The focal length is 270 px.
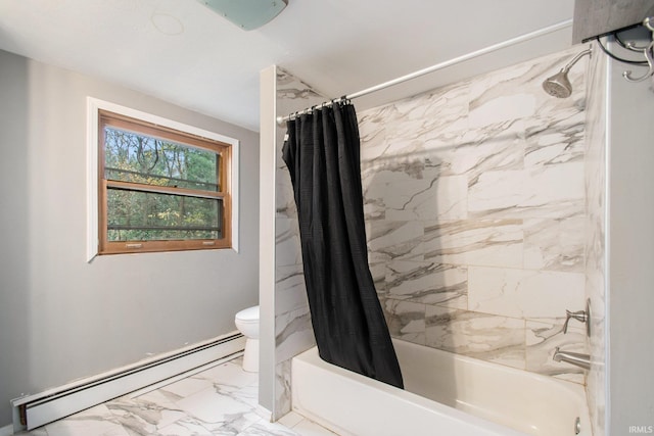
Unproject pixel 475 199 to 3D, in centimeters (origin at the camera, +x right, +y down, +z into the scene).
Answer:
(96, -12, 175)

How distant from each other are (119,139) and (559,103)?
9.57ft

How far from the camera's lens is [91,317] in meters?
1.82

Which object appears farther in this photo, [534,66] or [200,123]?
[200,123]

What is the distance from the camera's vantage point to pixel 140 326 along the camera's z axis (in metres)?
2.04

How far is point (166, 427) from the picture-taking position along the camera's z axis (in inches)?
61.9

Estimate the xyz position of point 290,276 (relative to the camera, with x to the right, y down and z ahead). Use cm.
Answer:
(-23, 37, 173)

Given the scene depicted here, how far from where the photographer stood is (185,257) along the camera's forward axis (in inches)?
91.4

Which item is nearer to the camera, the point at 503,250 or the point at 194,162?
the point at 503,250

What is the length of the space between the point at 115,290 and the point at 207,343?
2.87 feet

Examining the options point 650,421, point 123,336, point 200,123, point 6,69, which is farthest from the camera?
point 200,123

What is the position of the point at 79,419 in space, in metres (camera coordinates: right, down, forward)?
(-1.51, 1.23, 1.65)

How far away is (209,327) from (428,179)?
2250 millimetres

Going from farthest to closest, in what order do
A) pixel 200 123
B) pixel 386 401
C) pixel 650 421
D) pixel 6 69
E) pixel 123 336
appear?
pixel 200 123, pixel 123 336, pixel 6 69, pixel 386 401, pixel 650 421

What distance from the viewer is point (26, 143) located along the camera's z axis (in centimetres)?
161

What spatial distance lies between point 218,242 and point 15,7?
1844mm

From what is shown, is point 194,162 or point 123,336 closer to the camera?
point 123,336

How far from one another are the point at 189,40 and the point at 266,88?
0.46 meters

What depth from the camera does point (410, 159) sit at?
6.70 ft

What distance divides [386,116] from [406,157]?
0.40 m

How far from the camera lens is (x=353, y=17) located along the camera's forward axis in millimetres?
1298

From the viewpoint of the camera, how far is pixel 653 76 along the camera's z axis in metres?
0.58

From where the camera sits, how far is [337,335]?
1.53 m
